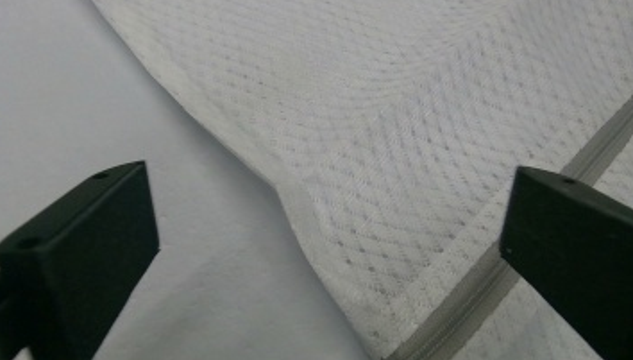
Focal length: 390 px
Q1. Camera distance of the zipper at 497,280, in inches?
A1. 5.3 inches.

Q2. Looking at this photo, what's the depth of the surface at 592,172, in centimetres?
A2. 15.8 centimetres.

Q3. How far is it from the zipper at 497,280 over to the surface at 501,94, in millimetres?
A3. 84 millimetres.

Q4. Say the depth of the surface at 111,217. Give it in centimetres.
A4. 7.6 centimetres.

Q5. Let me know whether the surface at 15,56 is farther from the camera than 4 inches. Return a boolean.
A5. True

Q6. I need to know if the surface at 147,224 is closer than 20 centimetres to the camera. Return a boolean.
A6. True

